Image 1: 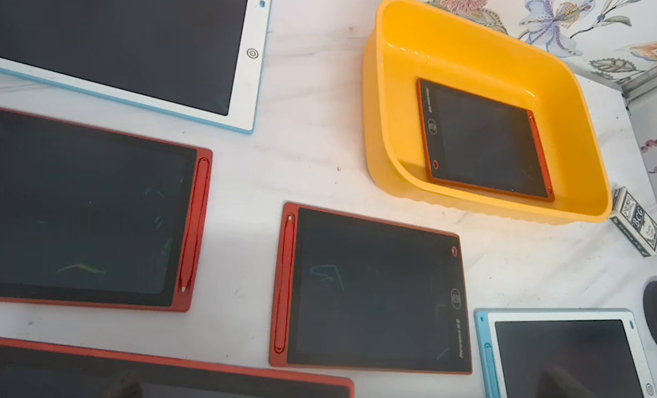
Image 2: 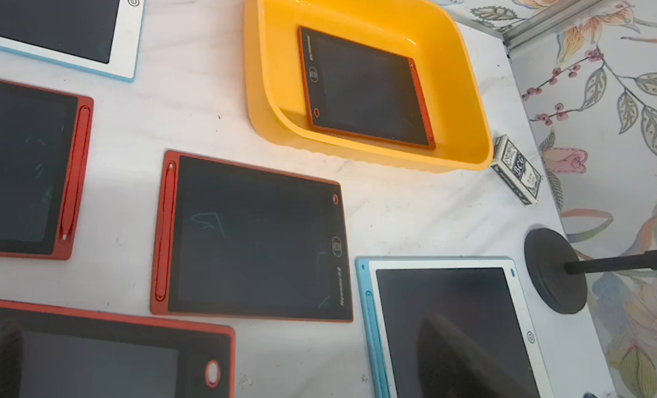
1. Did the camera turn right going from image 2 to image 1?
no
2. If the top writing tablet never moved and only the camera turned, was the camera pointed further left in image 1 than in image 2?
yes
